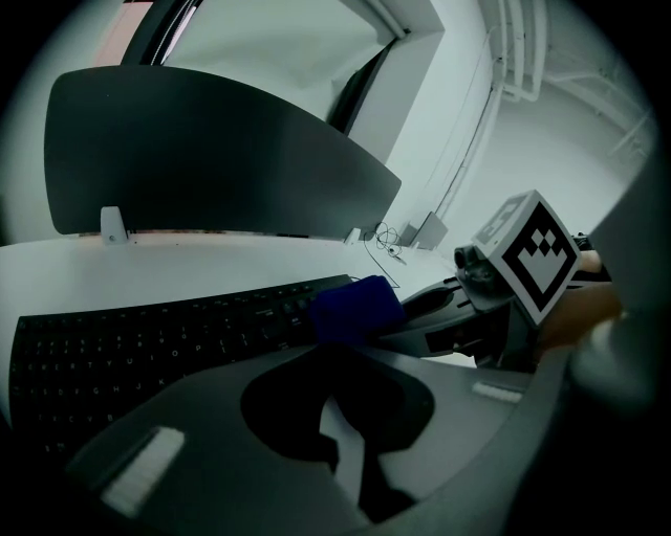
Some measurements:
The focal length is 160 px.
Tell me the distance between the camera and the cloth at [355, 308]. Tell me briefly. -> 0.142 m or so.
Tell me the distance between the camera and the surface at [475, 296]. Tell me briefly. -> 0.099 m or so.
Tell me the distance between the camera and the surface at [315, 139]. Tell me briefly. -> 0.241 m or so.
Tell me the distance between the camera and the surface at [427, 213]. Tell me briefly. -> 1.078 m or so.
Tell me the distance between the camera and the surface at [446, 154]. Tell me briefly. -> 0.728 m or so.
